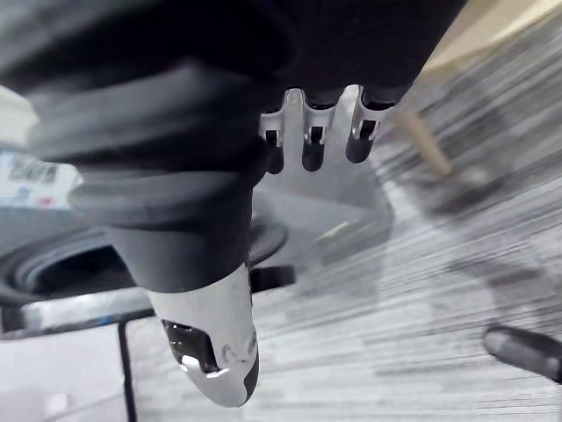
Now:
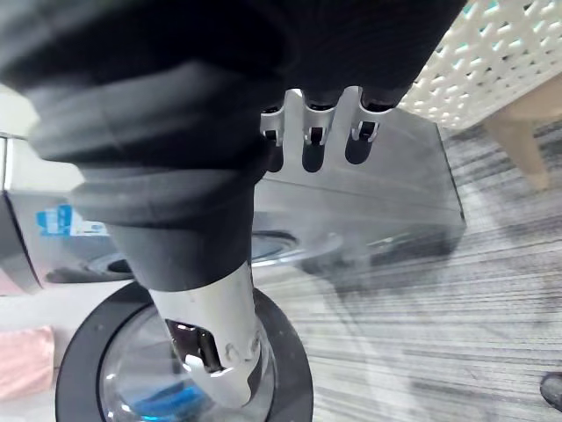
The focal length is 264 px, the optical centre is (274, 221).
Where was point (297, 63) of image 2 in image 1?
on the gripper
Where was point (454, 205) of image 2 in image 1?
[381, 200]
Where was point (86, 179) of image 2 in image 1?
on the gripper
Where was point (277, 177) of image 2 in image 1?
hidden
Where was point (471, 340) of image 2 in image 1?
[418, 317]
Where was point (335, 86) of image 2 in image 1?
on the gripper
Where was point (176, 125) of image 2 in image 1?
on the gripper
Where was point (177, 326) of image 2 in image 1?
on the gripper
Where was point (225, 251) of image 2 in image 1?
on the gripper
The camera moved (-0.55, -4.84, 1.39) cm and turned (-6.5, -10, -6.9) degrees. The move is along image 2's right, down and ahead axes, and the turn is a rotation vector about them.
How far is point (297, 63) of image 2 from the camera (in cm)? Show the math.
Match in image 1: it moves with the camera, so can't triangulate
Depth by eye ≈ 6.0 cm
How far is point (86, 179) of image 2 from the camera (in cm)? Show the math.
Match in image 1: it moves with the camera, so can't triangulate
Depth by eye ≈ 5.8 cm
